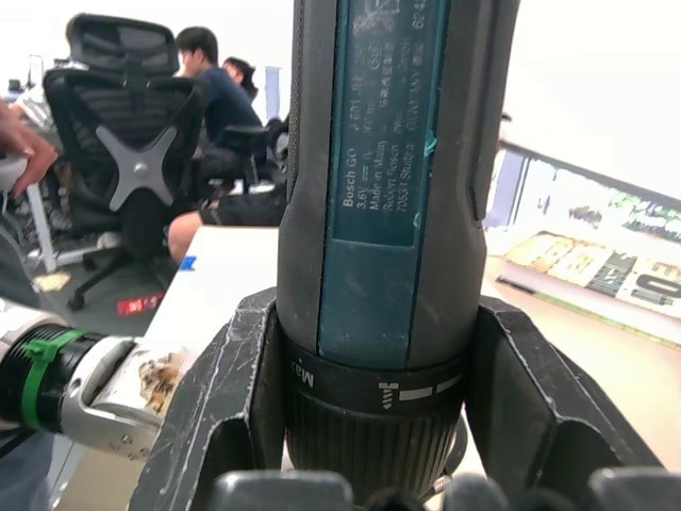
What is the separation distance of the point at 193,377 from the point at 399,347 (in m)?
0.032

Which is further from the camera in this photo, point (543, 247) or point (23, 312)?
point (543, 247)

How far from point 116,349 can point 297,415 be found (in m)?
0.195

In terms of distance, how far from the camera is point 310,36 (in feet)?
0.203

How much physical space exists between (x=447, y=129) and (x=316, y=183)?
0.021 metres

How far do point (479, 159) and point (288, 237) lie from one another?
0.107 ft

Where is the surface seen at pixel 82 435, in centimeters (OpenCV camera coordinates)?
(-13.3, 9.3, 21.2)

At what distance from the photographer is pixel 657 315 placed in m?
0.436

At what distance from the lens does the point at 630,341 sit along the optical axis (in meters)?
0.437

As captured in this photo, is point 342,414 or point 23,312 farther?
point 23,312

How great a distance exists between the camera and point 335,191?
64 mm

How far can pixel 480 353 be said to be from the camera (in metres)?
0.076

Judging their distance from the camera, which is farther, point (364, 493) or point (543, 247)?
point (543, 247)

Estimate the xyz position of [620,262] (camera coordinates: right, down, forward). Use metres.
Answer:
(0.363, 0.012, 0.545)

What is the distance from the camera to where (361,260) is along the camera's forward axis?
2.55 inches

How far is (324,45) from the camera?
6.1cm

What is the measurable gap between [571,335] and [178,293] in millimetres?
430

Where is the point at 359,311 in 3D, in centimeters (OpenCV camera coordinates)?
(0.3, 0.9, 6.7)

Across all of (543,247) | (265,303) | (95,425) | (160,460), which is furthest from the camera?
(543,247)

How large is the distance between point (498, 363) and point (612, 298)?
0.477 metres

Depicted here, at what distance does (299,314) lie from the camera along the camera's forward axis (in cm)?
7.1

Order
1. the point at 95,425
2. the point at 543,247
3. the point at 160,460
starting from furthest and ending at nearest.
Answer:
the point at 543,247
the point at 95,425
the point at 160,460

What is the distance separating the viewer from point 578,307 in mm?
483
